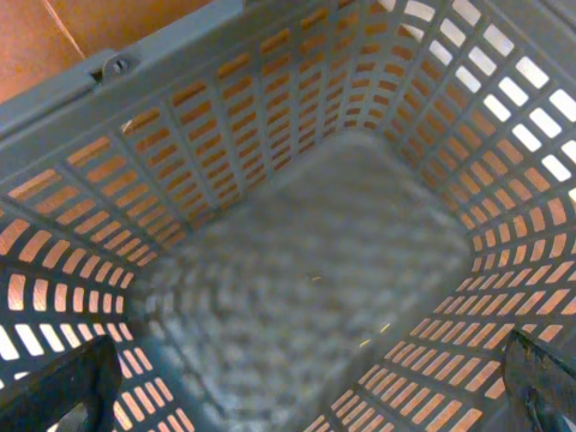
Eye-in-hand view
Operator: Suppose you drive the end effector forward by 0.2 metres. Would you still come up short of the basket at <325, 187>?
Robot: Yes
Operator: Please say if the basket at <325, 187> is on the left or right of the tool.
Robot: It's right for the basket at <325, 187>.
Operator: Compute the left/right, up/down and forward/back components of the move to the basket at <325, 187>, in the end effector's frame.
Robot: Move the gripper 0.013 metres right, 0.103 metres down and 0.368 metres forward.
